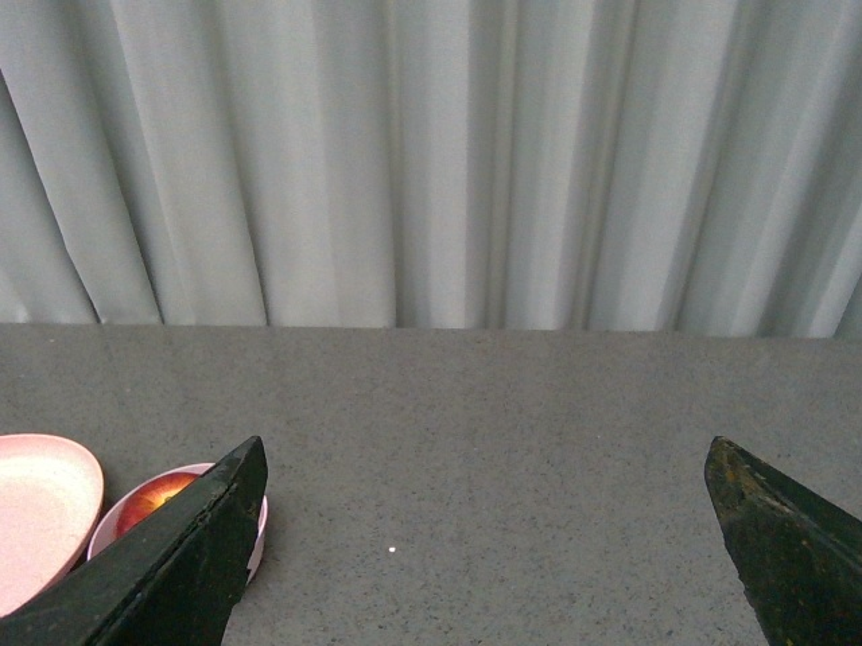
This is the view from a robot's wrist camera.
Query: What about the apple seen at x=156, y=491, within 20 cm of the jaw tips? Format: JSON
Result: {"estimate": false}
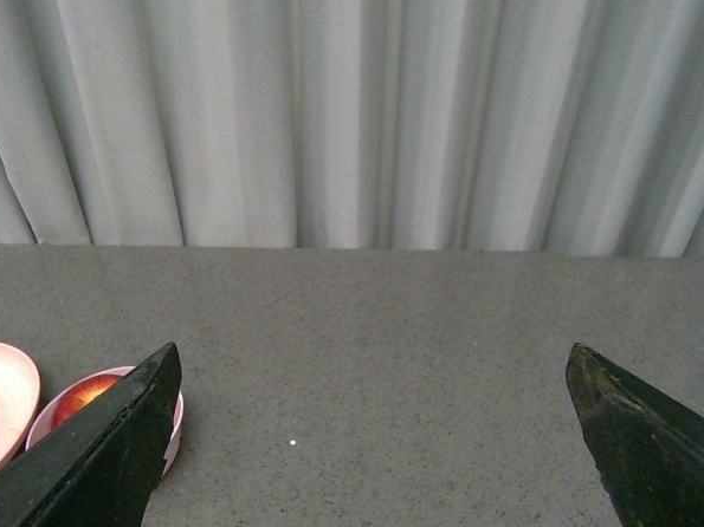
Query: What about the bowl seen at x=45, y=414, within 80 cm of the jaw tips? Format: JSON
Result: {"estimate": true}
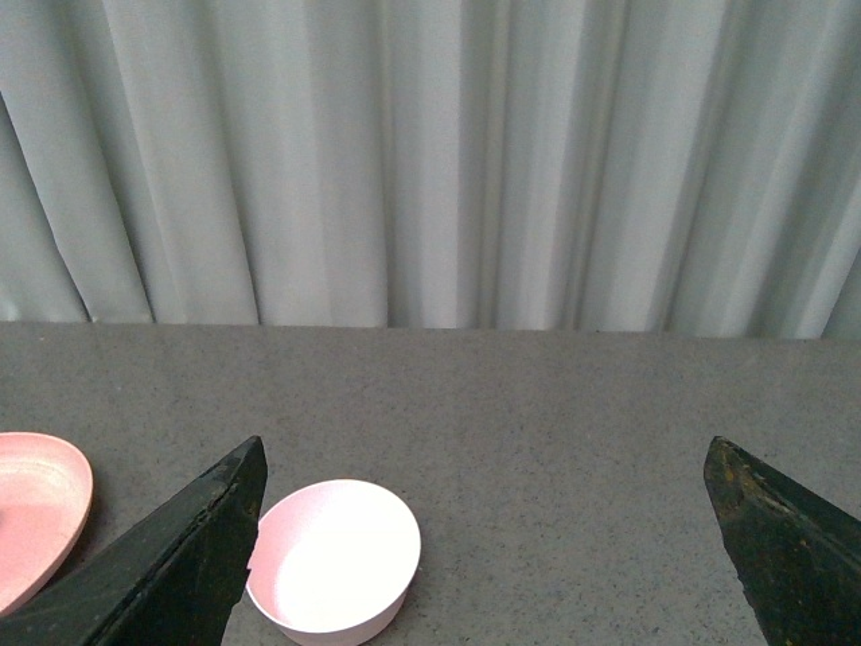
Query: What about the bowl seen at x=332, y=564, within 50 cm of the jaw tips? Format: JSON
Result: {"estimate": true}
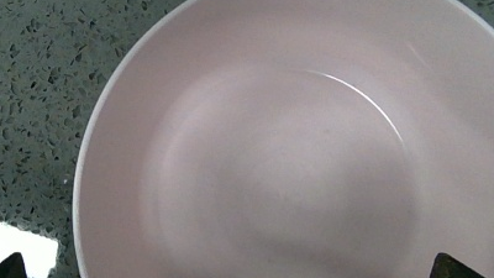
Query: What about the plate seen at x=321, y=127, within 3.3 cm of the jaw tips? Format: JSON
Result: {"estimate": false}
